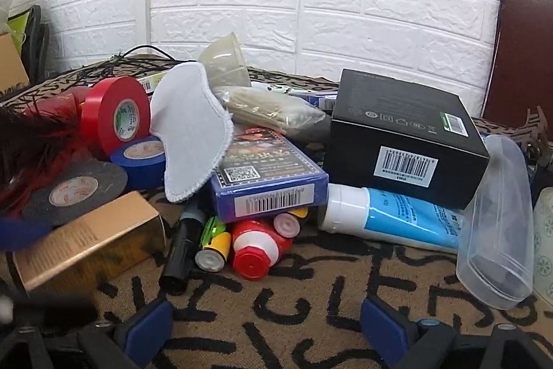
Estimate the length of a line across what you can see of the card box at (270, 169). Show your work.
True span ≈ 5.7 cm
Edge pixels: (208, 182), (313, 161)
Span in pixels = √((313 - 208)² + (182 - 161)²) = 107 px
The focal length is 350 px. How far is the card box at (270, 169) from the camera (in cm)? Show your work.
Distance = focal length · true span / span in pixels = 350 · 5.7 / 107 = 18.6 cm
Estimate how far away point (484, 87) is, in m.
0.440
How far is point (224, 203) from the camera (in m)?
0.166
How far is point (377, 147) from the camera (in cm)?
19.3
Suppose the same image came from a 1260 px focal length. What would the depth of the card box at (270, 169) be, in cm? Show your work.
Distance = focal length · true span / span in pixels = 1260 · 5.7 / 107 = 67.1 cm
